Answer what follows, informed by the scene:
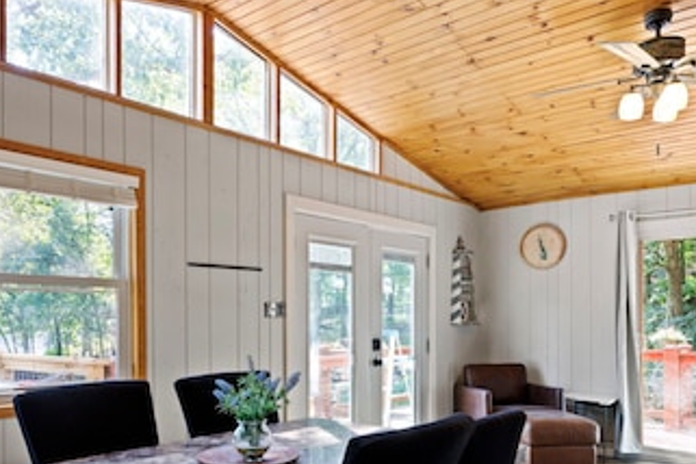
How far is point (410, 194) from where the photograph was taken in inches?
223

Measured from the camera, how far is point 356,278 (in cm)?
498

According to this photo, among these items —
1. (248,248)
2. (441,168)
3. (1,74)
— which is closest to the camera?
(1,74)

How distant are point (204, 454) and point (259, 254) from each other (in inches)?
87.3

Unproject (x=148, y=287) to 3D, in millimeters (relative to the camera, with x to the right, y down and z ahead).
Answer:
(-1101, 311, 3524)

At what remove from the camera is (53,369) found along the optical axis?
3.14 metres

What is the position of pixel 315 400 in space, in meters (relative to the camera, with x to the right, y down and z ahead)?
(-0.24, 1.20, 4.51)

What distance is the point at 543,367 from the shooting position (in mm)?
6052

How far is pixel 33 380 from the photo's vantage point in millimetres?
3074

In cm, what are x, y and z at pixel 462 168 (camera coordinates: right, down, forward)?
(96, -51, 571)

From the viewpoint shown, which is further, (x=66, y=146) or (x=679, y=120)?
(x=679, y=120)

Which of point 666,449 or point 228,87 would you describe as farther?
point 666,449

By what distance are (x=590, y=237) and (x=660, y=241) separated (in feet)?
1.80

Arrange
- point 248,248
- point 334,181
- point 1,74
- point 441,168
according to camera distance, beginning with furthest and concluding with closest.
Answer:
1. point 441,168
2. point 334,181
3. point 248,248
4. point 1,74

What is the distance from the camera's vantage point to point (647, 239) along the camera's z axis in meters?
5.74

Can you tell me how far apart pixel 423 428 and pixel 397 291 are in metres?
4.12

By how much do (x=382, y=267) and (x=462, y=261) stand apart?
109cm

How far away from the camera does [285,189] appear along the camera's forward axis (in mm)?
4453

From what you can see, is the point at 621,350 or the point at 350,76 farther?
the point at 621,350

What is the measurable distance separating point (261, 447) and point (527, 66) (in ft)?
9.99

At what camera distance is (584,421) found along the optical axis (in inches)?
191

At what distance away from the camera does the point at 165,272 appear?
3633 mm

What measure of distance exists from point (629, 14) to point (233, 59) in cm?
227
